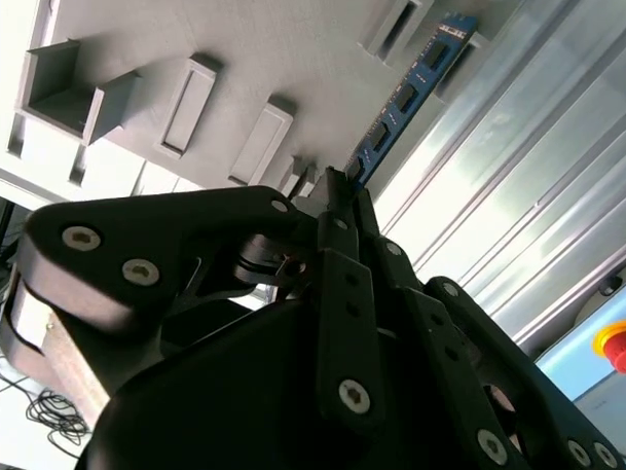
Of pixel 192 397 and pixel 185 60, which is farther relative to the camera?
pixel 185 60

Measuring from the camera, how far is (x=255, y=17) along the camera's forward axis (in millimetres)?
210

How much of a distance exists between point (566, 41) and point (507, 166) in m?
0.075

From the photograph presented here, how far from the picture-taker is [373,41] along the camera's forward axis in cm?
19.8

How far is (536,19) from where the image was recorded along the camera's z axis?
213 mm

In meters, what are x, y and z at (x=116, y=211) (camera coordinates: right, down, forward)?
(-0.041, -0.005, 0.085)

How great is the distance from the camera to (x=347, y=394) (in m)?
0.068

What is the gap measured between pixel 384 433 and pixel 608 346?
0.288 metres

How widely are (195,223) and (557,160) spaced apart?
248 millimetres

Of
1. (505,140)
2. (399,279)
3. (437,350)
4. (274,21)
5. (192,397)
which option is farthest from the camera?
(505,140)

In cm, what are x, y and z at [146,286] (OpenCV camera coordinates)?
(-3.0, 0.9, 7.3)

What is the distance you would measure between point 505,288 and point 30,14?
1.161ft

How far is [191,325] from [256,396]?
3.2 centimetres

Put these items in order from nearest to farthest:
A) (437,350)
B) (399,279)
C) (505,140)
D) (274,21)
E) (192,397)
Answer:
(192,397), (437,350), (399,279), (274,21), (505,140)

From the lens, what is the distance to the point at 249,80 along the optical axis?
0.227 meters

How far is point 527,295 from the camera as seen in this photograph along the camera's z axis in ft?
1.031

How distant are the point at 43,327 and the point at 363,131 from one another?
20.1cm

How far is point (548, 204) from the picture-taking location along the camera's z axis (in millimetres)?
272

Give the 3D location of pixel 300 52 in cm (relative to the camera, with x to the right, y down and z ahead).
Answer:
(-0.7, -9.9, 21.9)

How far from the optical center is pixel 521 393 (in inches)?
3.81

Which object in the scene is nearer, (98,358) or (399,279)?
(98,358)

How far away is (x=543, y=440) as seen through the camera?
8.6 cm

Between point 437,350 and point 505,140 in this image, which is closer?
point 437,350
